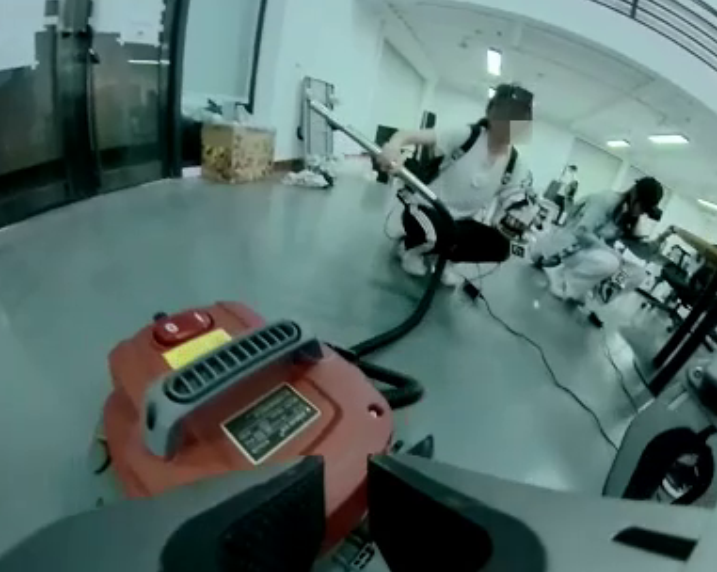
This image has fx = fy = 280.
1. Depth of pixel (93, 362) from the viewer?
59 centimeters
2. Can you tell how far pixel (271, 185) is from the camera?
245 centimeters
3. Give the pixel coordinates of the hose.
(411, 318)
